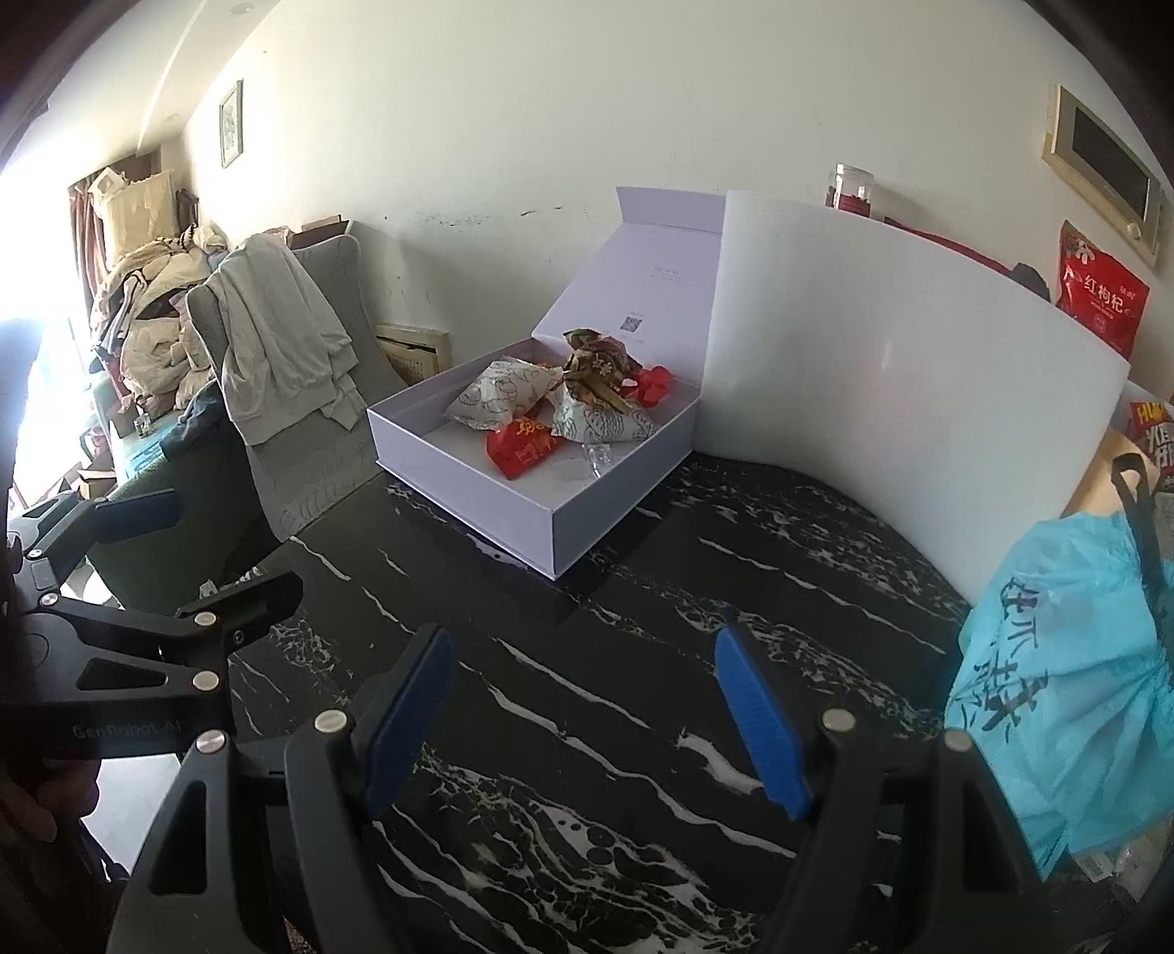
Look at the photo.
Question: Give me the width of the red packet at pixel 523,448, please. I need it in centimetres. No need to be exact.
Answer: Roughly 6 cm.

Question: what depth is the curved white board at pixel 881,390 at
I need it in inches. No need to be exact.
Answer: Roughly 12 in.

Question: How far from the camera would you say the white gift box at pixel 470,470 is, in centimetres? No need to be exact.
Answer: Roughly 30 cm.

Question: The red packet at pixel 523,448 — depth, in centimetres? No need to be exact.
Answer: Roughly 38 cm.

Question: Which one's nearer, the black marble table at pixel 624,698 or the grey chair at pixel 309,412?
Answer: The black marble table.

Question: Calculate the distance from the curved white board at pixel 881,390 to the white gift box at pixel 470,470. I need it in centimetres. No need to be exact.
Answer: Roughly 32 cm.

